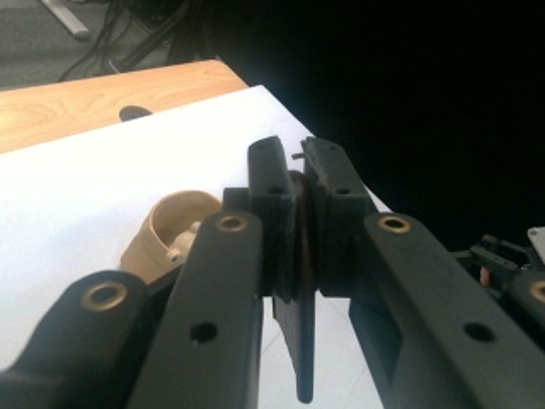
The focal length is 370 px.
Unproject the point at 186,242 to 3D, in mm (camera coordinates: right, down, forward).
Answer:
(-61, 27, 261)

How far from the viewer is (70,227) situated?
330 mm

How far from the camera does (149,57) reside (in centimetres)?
163.8

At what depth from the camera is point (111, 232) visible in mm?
346

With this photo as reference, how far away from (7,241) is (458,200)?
3.690 ft

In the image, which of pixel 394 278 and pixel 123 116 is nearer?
pixel 394 278

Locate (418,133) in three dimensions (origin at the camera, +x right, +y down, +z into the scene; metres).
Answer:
(0.433, -0.210, 1.102)

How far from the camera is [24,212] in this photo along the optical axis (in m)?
0.318

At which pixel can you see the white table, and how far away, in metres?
(17, 230), 0.305 metres

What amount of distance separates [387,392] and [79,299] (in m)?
0.059

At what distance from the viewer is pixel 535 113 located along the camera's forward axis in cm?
95.7

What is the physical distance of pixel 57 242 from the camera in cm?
31.6

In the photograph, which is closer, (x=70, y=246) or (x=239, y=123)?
(x=70, y=246)

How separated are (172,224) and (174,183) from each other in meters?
0.109

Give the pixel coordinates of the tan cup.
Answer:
(166, 230)

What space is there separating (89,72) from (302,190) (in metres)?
1.568

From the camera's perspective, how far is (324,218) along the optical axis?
8.9 cm

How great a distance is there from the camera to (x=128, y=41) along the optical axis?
1651 millimetres

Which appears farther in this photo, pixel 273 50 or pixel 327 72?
pixel 273 50
